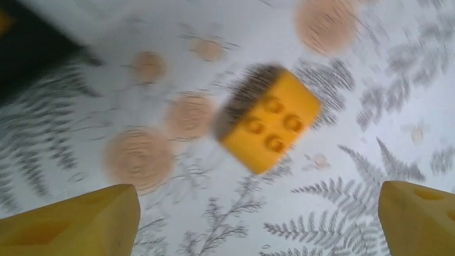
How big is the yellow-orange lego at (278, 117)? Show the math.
Real size ≈ 5.8 cm
Opposite edges: (241, 160), (304, 88)
Size in the image = √((304 - 241)² + (160 - 88)²) = 96 px
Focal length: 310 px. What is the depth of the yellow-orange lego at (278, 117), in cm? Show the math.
Depth = focal length · real size / size in the image = 310 · 5.8 / 96 = 18.7 cm
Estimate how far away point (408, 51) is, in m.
0.210
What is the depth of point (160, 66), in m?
0.186
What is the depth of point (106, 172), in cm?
18.4
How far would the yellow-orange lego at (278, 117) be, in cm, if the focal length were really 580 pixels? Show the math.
Depth = focal length · real size / size in the image = 580 · 5.8 / 96 = 35.0 cm
